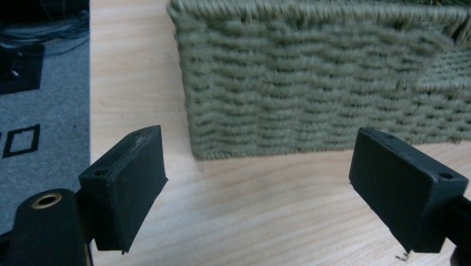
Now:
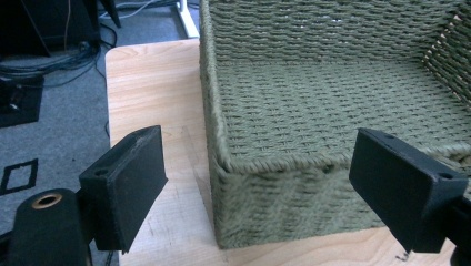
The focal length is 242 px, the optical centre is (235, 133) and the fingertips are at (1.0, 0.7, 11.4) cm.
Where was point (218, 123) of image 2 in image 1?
out of view
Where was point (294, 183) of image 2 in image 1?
[261, 48]
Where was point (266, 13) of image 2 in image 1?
out of view
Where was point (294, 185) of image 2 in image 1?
[262, 53]
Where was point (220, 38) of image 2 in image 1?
out of view
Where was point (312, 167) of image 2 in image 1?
[278, 18]
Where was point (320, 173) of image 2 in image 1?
[288, 29]
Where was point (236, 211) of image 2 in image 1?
[201, 91]
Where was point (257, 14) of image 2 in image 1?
out of view
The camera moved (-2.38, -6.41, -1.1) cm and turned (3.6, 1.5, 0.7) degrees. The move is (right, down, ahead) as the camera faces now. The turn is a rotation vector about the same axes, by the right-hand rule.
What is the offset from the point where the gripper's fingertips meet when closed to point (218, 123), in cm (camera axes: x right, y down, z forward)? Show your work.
Same point in image 1: out of view, so can't triangulate
Depth by eye ≈ 13.1 cm
Right of the camera = (x - centre x) × depth / focal length = (218 - 235) × 13.1 / 242 = -0.9 cm
Down from the camera = (y - centre y) × depth / focal length = (123 - 133) × 13.1 / 242 = -0.5 cm
From the fingertips = (right, down, depth) - fingertips = (-0.9, -0.5, 13.1) - (1.0, 0.7, 11.4) = (-1.9, -1.2, 1.7) cm
Between the fingers? no
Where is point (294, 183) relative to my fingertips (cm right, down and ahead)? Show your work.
Same point in image 1: (261, 48)
Lens distortion: small
Corrected for the turn = (261, 48) rotated by (-3.6, -1.5, -0.7) degrees = (253, 65)
Parallax in y = 65 - 183 = -118 px
Pixels from centre = 65 - 133 = -68 px
Depth = (focal length × move down - pixels from centre × move ahead) / parallax = (242 × (-6.41) - (-68) × (-1.1)) / (-118) = (-1551.22 - 74.8) / (-118) = -1626.02 / (-118) = 13.8 cm
Right of the camera = (x - centre x) × depth / focal length = (294 - 235) × 13.8 / 242 = 3.4 cm
Down from the camera = (y - centre y) × depth / focal length = (183 - 133) × 13.8 / 242 = 2.9 cm
From the fingertips = (right, down, depth) - fingertips = (3.4, 2.9, 13.8) - (1.0, 0.7, 11.4) = (2.4, 2.2, 2.4) cm
Between the fingers? no
